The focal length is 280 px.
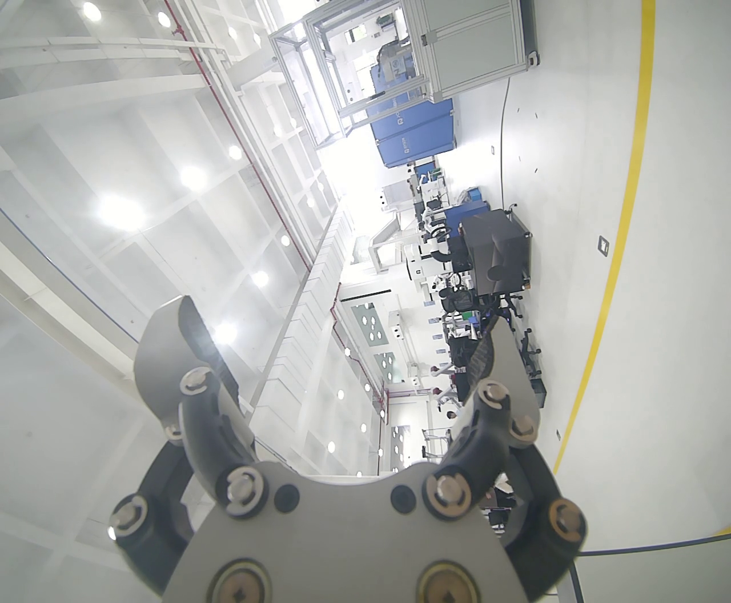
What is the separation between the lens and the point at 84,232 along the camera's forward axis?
2657 mm

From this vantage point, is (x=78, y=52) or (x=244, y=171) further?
(x=244, y=171)

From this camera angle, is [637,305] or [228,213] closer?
[637,305]

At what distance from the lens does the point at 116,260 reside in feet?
9.851

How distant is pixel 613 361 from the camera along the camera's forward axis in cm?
156.2

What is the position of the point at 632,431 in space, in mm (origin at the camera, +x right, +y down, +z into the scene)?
(1584, 716, 1406)

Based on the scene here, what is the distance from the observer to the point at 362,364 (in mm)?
7507

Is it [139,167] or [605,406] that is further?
[139,167]

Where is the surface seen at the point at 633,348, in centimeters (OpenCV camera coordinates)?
(145.7, 22.5, 131.6)

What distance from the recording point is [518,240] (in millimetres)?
2681

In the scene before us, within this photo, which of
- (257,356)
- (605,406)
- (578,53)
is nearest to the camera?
(578,53)

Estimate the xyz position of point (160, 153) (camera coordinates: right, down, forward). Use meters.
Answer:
(-2.800, -2.213, 3.808)

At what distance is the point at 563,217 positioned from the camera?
6.150 feet

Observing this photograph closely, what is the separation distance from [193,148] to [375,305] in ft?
16.676

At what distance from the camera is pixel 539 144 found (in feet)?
6.572

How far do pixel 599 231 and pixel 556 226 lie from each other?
0.606 m

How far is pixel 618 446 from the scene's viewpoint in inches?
63.23

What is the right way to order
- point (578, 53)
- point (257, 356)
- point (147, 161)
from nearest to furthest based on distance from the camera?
point (578, 53) → point (147, 161) → point (257, 356)

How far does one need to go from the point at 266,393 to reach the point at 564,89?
466.0 centimetres

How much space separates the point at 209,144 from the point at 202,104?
0.806 m

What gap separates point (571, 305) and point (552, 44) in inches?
68.24

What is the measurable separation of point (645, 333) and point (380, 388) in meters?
7.142

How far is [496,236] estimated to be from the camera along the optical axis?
2831 mm
